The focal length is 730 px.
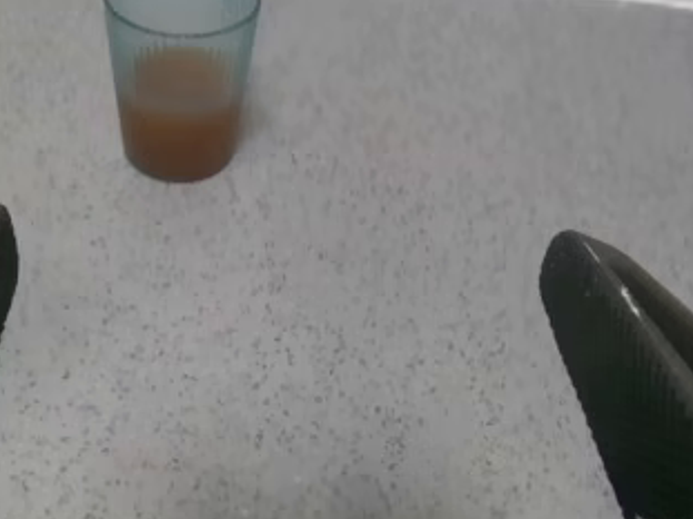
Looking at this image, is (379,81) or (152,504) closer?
(152,504)

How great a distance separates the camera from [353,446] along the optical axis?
13.56 inches

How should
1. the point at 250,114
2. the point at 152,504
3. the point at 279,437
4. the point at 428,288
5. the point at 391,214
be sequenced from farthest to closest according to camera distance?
the point at 250,114
the point at 391,214
the point at 428,288
the point at 279,437
the point at 152,504

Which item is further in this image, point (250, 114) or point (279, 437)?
point (250, 114)

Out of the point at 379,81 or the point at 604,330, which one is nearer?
the point at 604,330

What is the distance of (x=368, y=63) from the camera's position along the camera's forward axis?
555mm

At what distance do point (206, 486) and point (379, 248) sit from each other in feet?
0.58

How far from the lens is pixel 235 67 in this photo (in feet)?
1.29

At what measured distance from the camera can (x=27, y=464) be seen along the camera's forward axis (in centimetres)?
30.3

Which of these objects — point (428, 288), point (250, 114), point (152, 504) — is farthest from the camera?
point (250, 114)

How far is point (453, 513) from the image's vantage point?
0.33 meters

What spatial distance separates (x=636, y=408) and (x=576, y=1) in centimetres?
63.7

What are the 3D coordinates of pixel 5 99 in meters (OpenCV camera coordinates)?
(-0.229, -0.109, 0.460)

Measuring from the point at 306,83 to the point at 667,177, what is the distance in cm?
25.0

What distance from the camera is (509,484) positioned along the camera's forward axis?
1.145 feet

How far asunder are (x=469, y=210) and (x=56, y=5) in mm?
351

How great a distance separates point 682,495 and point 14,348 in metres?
0.32

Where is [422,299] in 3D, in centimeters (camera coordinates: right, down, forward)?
(4.0, 2.2, 41.3)

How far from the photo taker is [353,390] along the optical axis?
0.36 metres

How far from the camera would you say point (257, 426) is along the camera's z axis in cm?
34.1

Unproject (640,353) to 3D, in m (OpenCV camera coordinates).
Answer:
(0.037, 0.012, 0.101)

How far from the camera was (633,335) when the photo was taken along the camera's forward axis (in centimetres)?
10.3

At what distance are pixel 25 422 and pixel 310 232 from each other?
0.636 feet
